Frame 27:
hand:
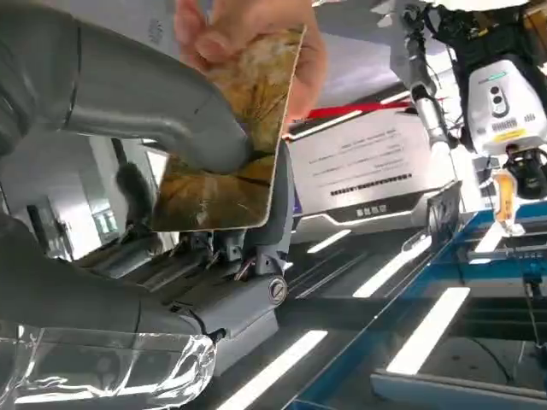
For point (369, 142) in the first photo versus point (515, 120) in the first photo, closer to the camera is point (515, 120) in the first photo.
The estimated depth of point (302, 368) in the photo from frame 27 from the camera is 2.57 m.
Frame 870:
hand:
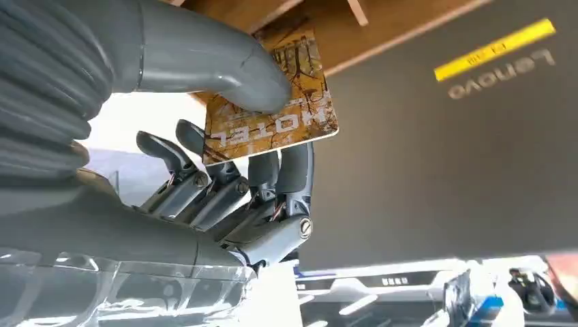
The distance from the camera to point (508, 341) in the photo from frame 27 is 2.81 m.
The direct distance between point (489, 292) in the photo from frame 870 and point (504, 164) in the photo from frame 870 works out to 6.10 m.
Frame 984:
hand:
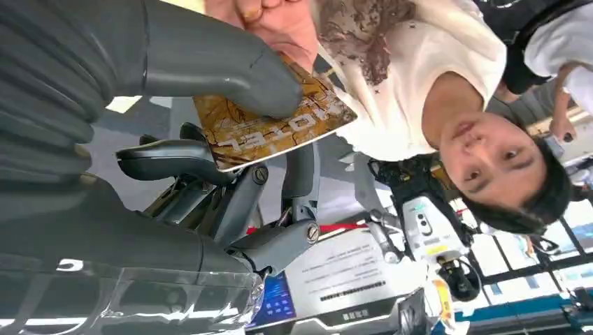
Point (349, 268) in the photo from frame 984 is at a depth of 6.34 m.
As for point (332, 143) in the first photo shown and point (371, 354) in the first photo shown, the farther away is point (332, 143) in the first photo shown.
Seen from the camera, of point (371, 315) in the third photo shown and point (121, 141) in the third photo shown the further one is point (371, 315) in the third photo shown.
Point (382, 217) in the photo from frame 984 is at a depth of 1.91 m.
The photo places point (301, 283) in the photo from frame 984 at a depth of 6.62 m.
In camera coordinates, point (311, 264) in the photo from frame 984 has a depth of 6.65 m.
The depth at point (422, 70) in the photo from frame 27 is 1.74 m.
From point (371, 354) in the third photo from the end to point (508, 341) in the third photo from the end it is 1.08 m.
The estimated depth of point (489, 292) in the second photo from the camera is 4.90 m.
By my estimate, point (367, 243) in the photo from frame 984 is 6.33 m from the camera.
